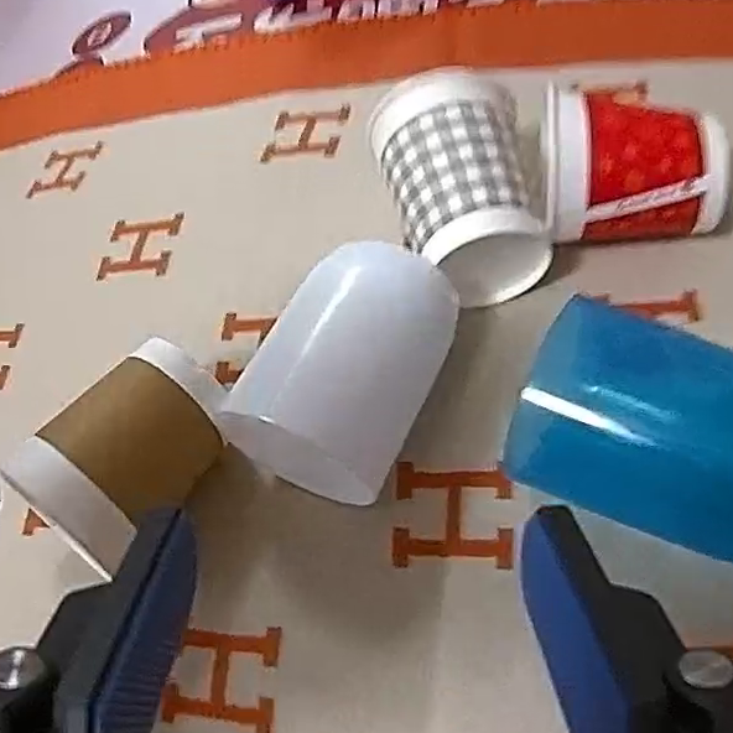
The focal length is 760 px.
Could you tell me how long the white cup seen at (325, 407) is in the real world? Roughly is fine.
It comes to about 0.10 meters.
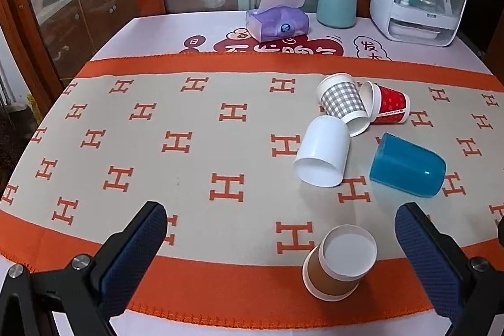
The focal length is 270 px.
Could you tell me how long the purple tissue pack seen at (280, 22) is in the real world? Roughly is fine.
It comes to about 0.16 meters.
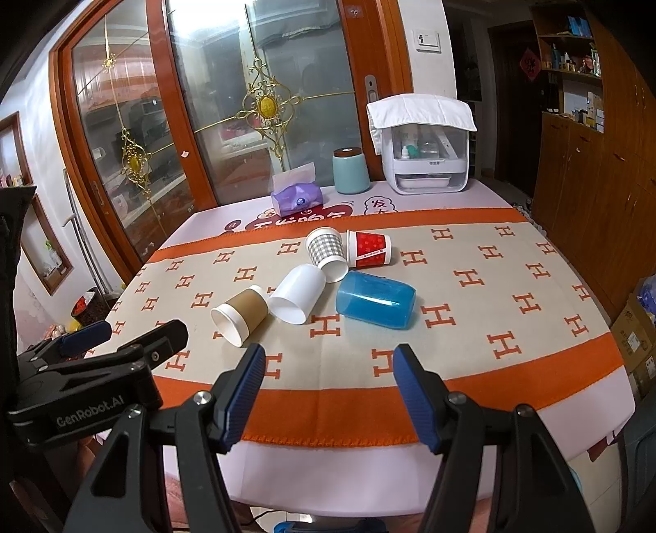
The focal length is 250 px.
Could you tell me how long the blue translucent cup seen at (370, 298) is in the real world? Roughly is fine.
It comes to about 0.11 meters.
